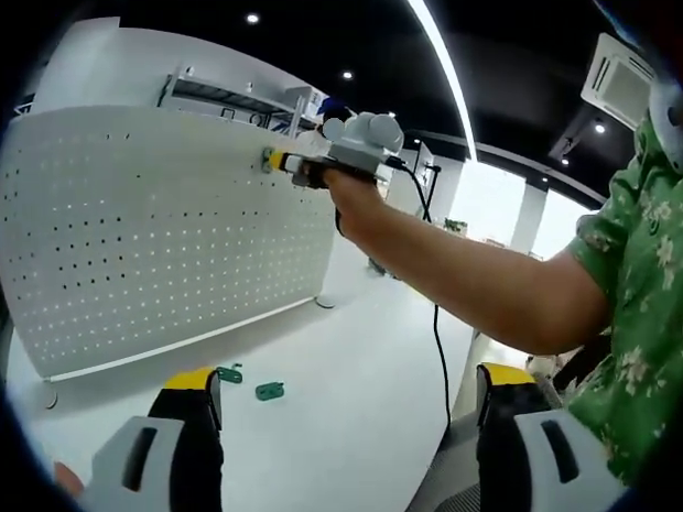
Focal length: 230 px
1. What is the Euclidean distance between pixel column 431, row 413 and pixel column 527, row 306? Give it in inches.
10.8 in
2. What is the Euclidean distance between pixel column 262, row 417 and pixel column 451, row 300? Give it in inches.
11.2 in
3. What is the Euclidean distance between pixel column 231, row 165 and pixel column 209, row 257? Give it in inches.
5.7 in
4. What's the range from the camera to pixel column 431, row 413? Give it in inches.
12.3 in
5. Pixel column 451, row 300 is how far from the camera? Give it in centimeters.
20.2 cm
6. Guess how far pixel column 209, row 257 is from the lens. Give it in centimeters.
32.8 cm
